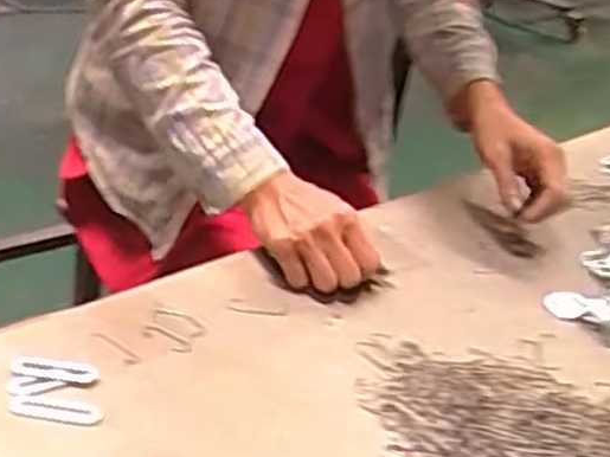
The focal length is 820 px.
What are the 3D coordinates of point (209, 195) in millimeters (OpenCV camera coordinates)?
(-82, -28, 703)

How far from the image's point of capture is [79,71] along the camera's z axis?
2.937 feet

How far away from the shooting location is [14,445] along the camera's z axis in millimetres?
479

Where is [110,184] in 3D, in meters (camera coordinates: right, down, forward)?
(-0.212, -0.049, 0.886)

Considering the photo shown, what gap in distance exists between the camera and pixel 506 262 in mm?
756

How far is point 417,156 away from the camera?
1037 mm

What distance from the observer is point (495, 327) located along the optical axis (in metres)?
0.66

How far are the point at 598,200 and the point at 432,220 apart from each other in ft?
0.68

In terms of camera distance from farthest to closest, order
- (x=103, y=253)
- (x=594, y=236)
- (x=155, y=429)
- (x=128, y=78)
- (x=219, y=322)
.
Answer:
(x=103, y=253)
(x=594, y=236)
(x=128, y=78)
(x=219, y=322)
(x=155, y=429)

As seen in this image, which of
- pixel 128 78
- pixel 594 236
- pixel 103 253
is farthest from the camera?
pixel 103 253

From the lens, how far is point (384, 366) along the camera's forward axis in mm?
591

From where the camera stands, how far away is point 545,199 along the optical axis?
0.75 m

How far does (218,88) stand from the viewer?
701 millimetres

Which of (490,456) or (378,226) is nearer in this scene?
(490,456)

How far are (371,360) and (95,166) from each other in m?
0.44

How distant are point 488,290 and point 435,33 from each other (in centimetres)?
33.8

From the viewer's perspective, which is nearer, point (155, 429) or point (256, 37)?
point (155, 429)

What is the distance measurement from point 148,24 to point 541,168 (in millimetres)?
378

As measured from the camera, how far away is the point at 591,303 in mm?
705

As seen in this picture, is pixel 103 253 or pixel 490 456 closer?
pixel 490 456

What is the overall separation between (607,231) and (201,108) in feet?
1.37

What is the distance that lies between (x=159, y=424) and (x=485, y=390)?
0.23 m

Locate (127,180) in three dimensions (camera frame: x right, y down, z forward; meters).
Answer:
(-0.193, -0.052, 0.881)
